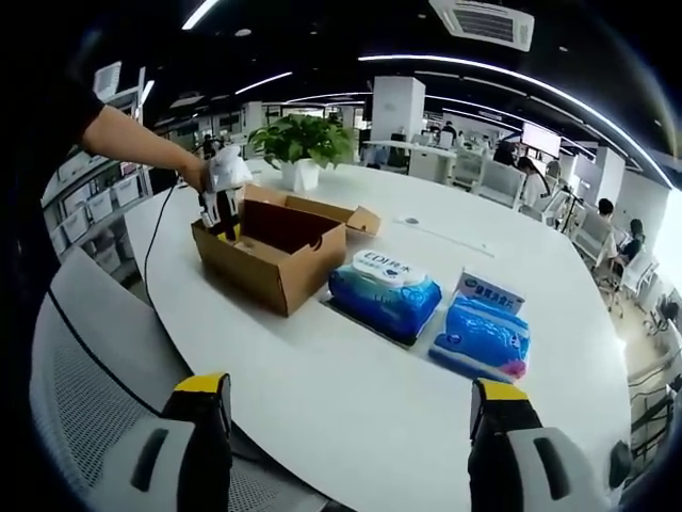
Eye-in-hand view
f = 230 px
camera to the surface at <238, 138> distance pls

4.660 m

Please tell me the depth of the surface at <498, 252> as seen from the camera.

0.501 m

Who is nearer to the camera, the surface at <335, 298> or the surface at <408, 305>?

The surface at <408, 305>

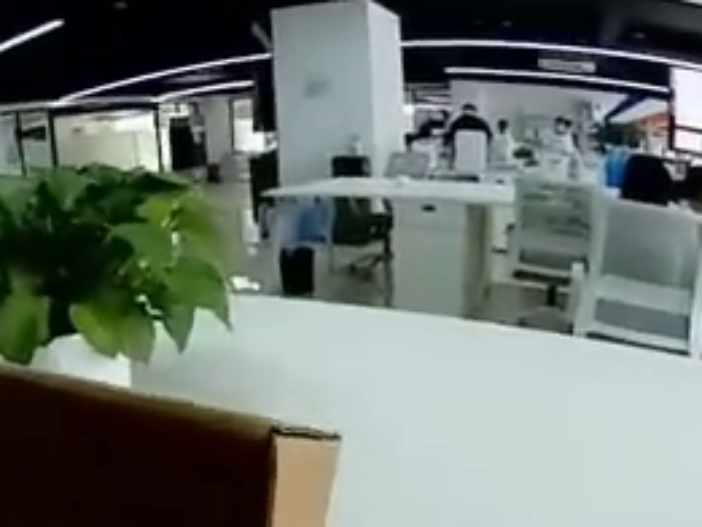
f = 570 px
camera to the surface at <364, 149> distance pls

5.463 m

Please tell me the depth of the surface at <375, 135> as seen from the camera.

5.445 m

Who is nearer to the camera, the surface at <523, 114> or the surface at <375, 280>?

The surface at <375, 280>

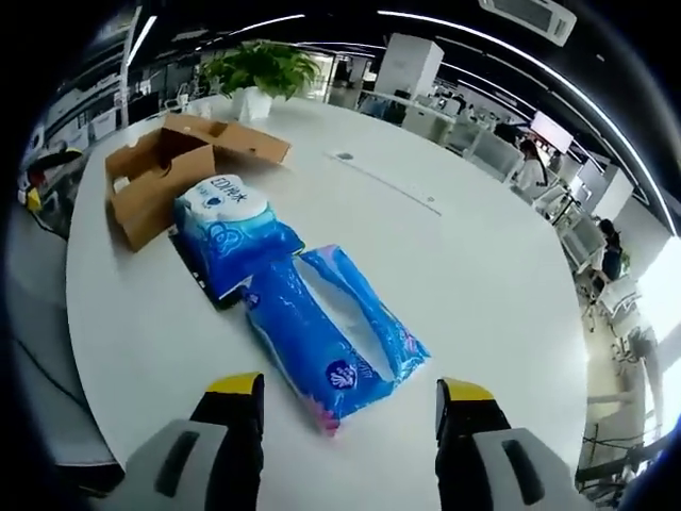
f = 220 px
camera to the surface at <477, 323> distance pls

0.239 m

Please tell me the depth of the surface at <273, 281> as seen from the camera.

0.150 m

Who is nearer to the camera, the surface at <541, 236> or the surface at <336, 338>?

The surface at <336, 338>

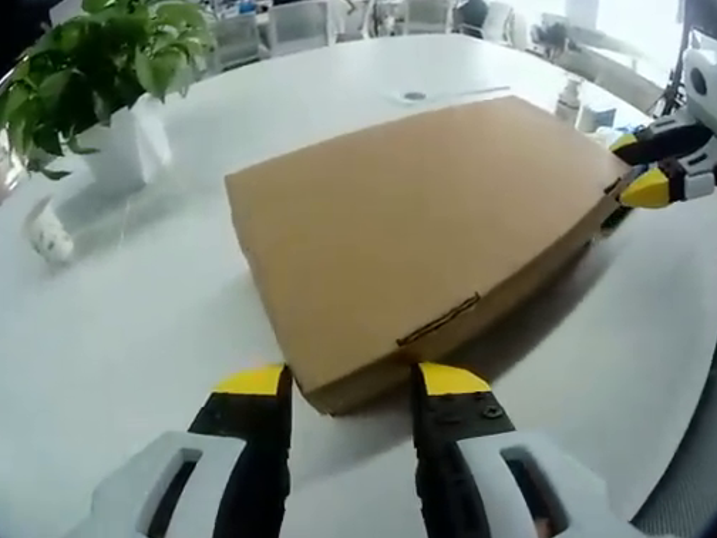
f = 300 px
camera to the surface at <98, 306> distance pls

0.231 m

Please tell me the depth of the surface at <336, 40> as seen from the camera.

1.901 m

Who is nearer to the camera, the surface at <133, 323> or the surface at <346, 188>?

The surface at <346, 188>

